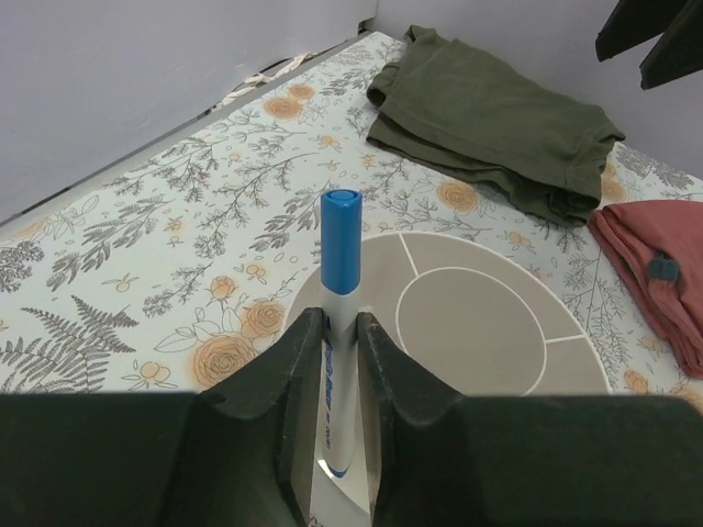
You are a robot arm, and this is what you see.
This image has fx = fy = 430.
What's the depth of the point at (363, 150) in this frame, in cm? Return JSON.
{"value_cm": 42.6}
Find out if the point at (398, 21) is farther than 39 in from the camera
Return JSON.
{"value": false}
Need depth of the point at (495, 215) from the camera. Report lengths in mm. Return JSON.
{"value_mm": 397}
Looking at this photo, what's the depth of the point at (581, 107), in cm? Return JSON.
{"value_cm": 50.6}
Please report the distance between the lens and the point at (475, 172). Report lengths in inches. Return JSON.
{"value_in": 16.4}
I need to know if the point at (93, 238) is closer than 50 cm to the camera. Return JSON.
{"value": true}
